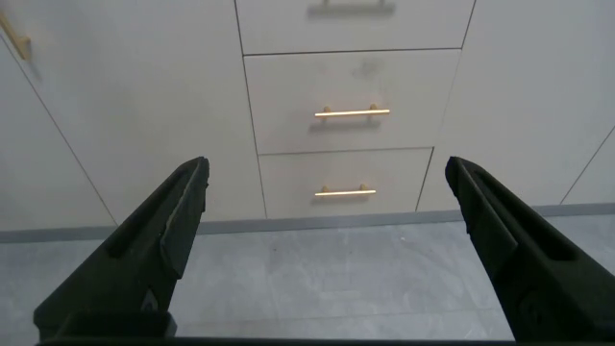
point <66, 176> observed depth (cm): 75.7
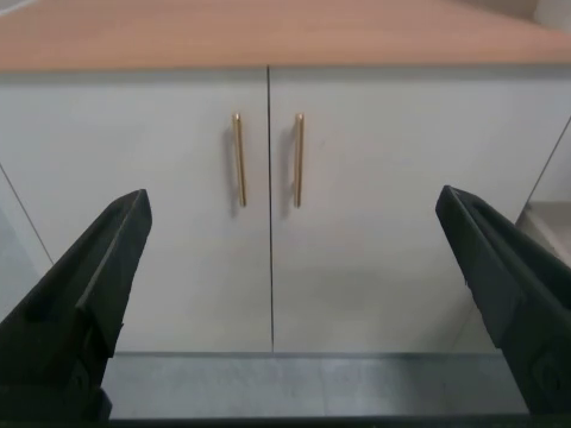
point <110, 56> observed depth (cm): 45.4
